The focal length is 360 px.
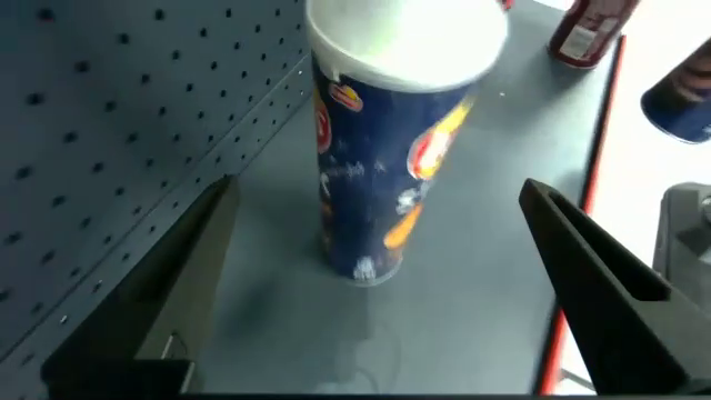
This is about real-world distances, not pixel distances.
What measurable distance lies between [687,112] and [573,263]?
0.318 metres

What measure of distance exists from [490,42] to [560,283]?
3.31 inches

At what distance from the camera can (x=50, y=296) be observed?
0.709ft

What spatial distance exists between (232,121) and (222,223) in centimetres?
21.8

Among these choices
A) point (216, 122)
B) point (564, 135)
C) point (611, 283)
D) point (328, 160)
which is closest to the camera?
point (611, 283)

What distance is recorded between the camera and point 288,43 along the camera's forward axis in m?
0.335

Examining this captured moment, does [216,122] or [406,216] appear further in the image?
[216,122]

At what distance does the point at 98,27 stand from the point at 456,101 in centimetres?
18.0

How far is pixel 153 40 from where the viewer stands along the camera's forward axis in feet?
0.695

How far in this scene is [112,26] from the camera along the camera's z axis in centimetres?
18.7

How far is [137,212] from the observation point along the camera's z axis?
0.829 feet

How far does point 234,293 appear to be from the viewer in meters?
0.283

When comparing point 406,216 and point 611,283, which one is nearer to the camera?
point 611,283

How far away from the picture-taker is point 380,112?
14.0 cm

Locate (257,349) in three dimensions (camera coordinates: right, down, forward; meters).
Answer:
(-0.071, 0.100, 0.262)

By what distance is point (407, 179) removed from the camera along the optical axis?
0.585ft

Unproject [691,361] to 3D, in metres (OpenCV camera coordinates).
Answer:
(0.062, 0.028, 0.068)
